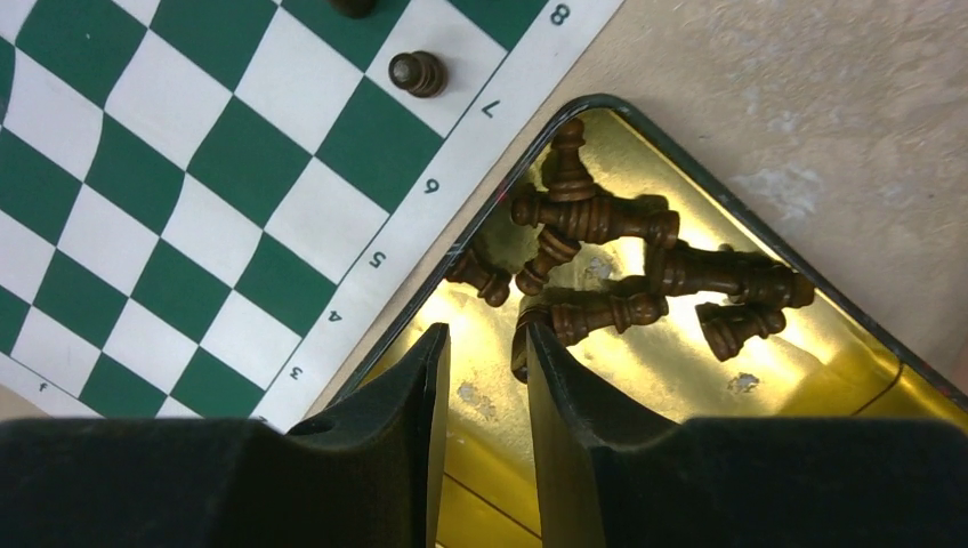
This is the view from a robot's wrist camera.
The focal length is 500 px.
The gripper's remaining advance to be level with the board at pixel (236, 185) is 7.1 centimeters.
